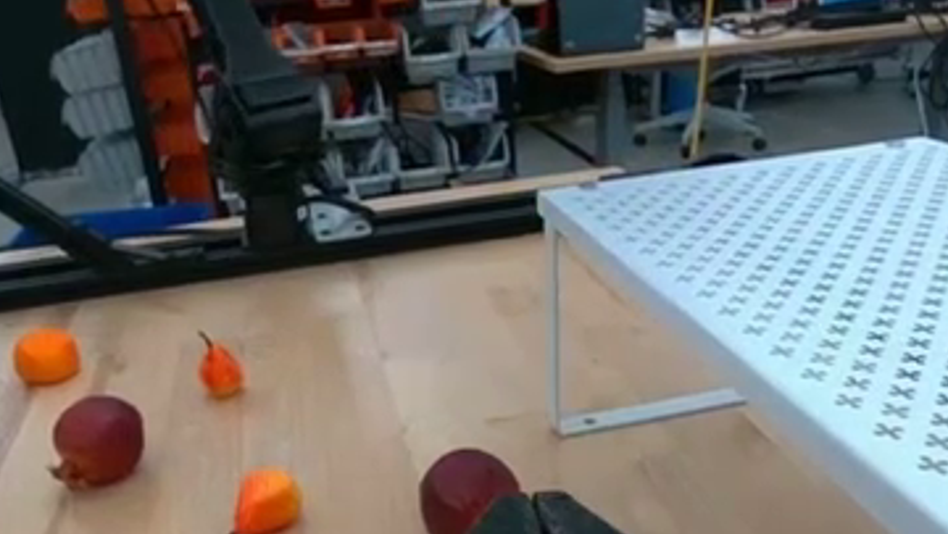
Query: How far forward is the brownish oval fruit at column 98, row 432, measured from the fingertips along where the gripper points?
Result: 32.3 cm along the approach axis.
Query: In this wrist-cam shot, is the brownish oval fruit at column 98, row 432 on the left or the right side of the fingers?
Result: For the brownish oval fruit at column 98, row 432, it's left.
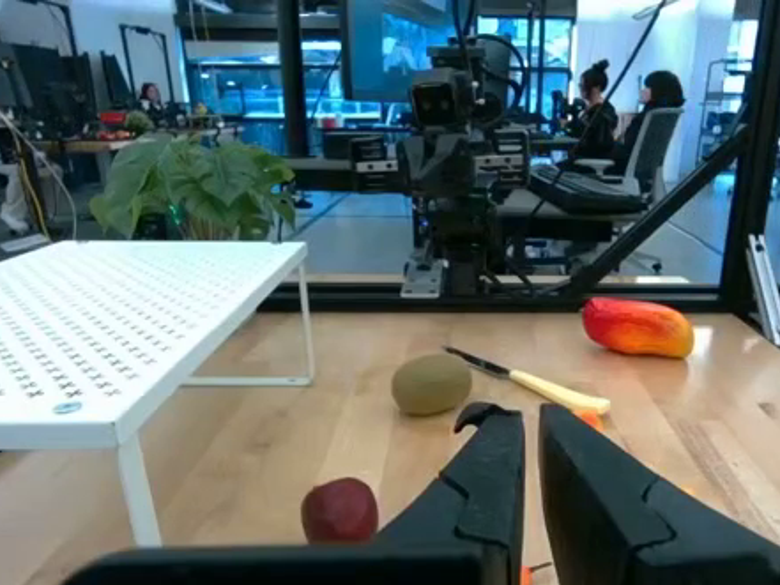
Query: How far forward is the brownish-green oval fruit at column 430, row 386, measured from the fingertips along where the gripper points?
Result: 34.6 cm along the approach axis.
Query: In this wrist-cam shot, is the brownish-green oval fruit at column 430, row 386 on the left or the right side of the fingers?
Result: For the brownish-green oval fruit at column 430, row 386, it's left.
